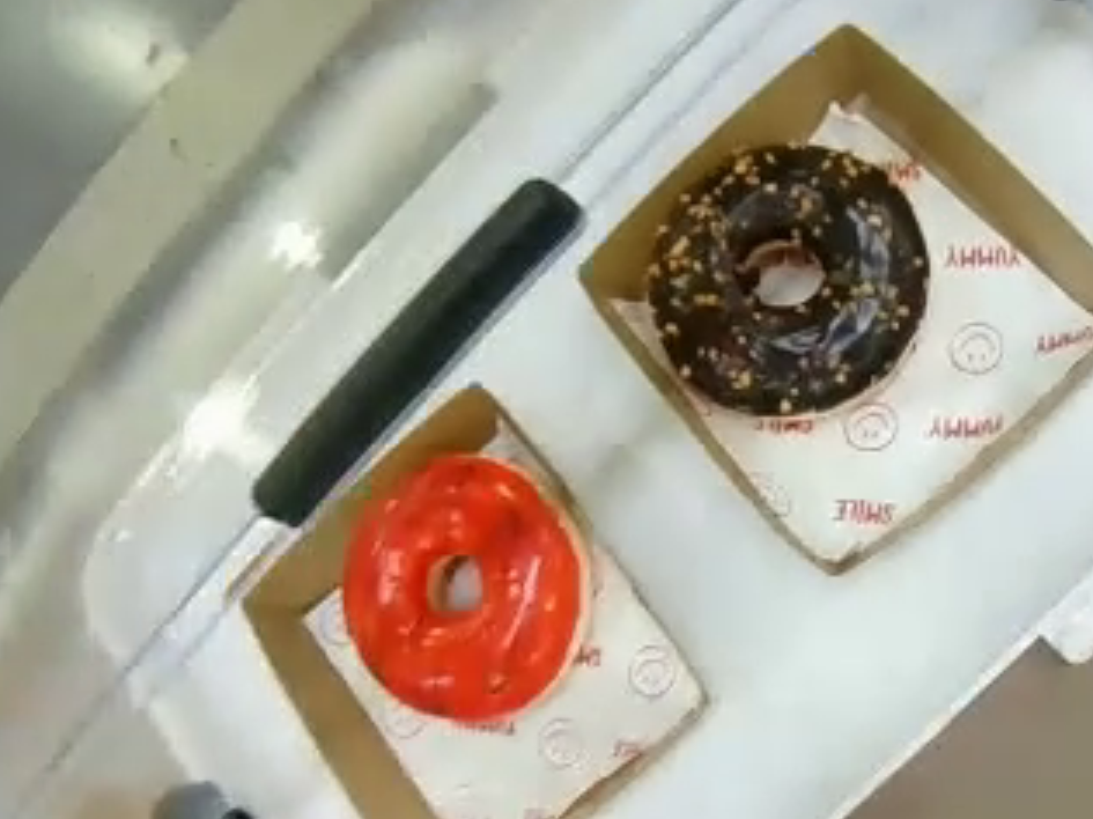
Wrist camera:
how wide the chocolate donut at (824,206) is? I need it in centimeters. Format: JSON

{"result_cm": 9.4}

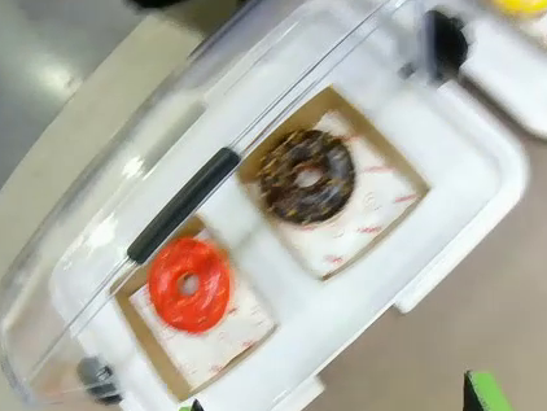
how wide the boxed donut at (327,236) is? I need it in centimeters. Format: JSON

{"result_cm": 13.4}

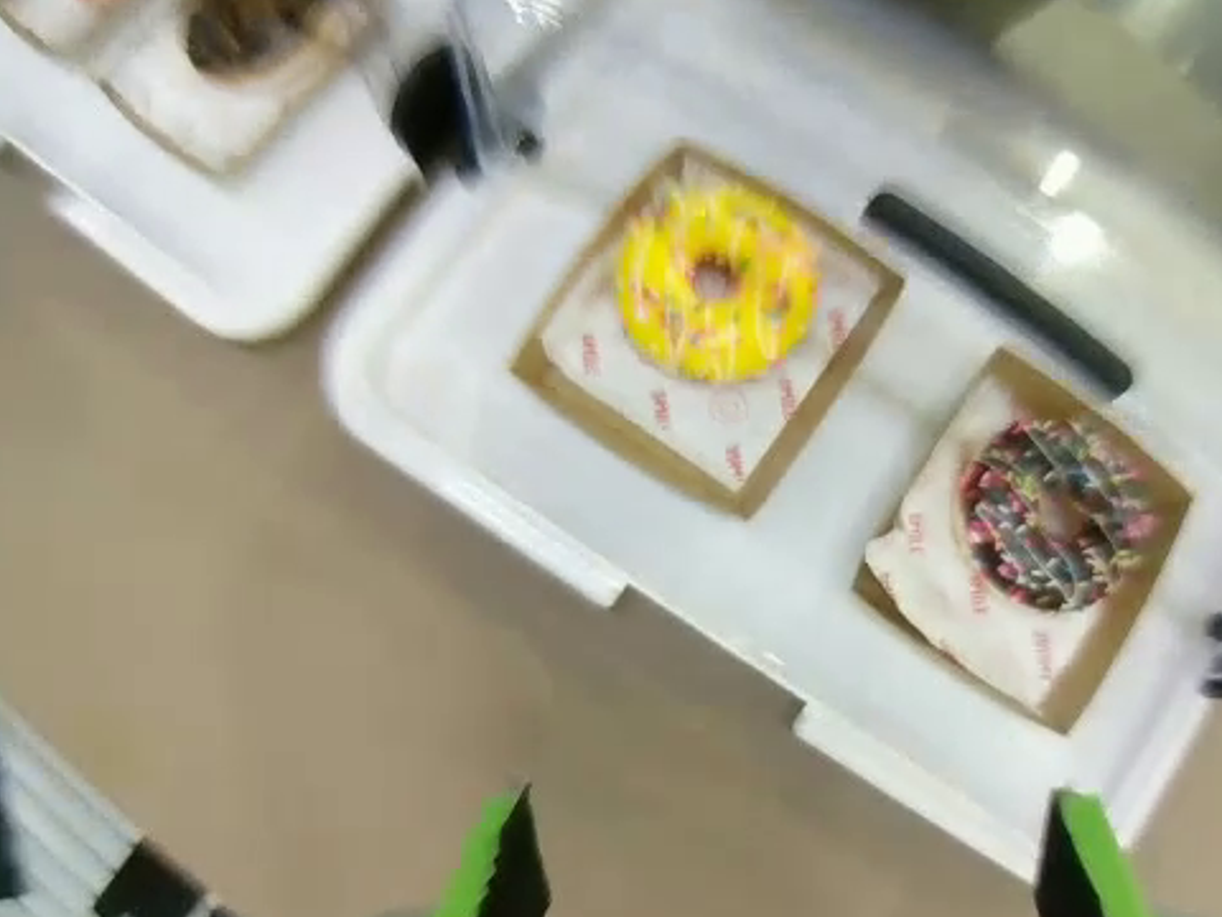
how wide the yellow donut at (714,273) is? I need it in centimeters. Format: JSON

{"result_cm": 9.2}

